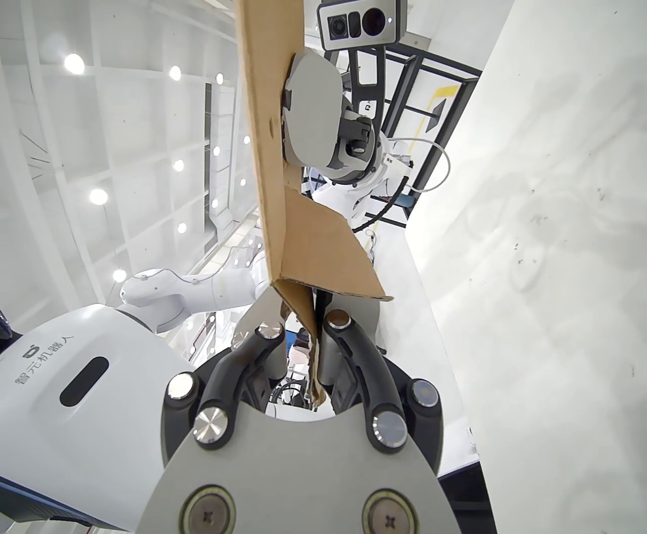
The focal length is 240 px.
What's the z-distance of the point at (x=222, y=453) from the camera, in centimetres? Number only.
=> 5.8
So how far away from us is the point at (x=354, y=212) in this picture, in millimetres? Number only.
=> 347
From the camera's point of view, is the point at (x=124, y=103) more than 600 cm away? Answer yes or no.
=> No.
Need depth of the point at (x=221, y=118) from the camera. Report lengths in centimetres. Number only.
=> 432.6
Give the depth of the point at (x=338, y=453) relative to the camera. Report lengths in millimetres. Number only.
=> 58
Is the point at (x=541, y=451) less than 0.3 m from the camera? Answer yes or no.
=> Yes.
